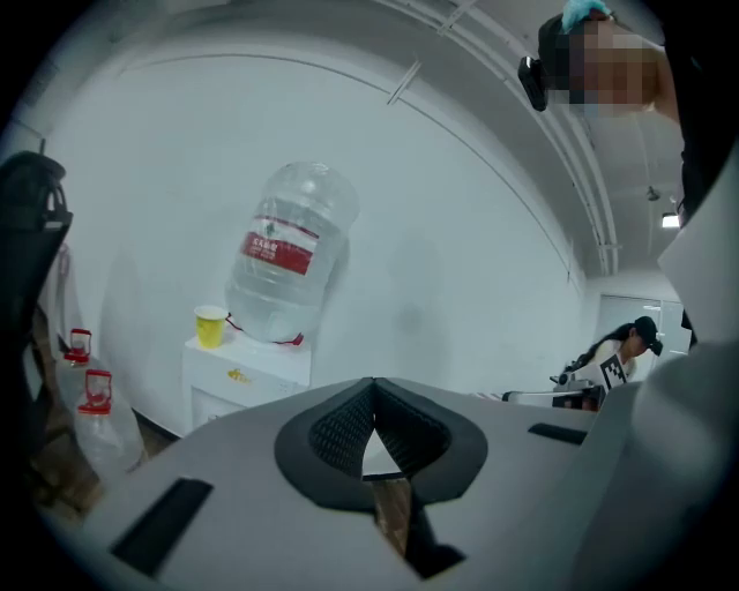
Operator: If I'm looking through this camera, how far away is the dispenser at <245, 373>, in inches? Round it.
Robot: 12 in.
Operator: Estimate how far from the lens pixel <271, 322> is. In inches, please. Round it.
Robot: 15 in.
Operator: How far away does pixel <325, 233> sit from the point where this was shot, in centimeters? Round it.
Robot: 40 cm.
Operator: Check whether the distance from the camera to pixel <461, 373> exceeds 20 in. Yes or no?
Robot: Yes.
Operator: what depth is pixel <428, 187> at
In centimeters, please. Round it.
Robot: 74 cm.
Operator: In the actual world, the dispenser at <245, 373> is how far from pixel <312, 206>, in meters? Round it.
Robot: 0.39 m.
